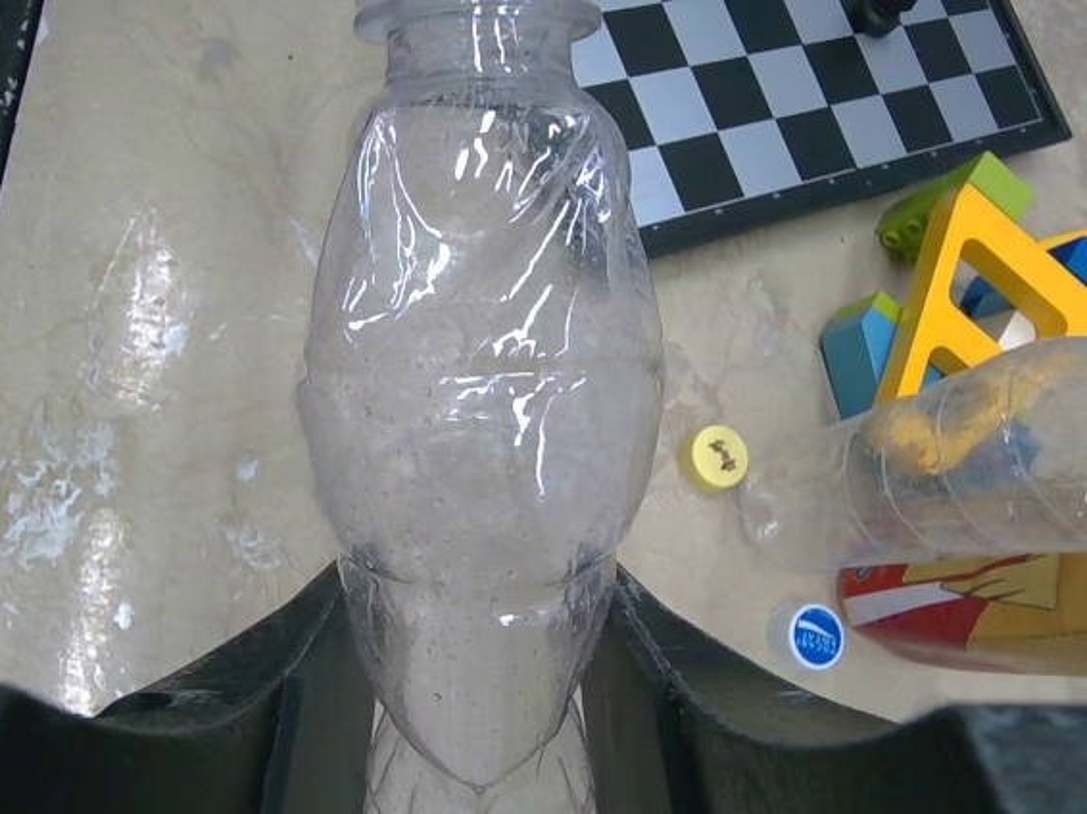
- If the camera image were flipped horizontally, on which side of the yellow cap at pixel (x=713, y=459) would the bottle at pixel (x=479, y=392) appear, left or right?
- Right
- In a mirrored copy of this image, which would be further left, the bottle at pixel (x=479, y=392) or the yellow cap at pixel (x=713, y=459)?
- The yellow cap
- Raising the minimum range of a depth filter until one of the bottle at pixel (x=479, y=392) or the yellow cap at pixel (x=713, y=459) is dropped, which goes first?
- The bottle
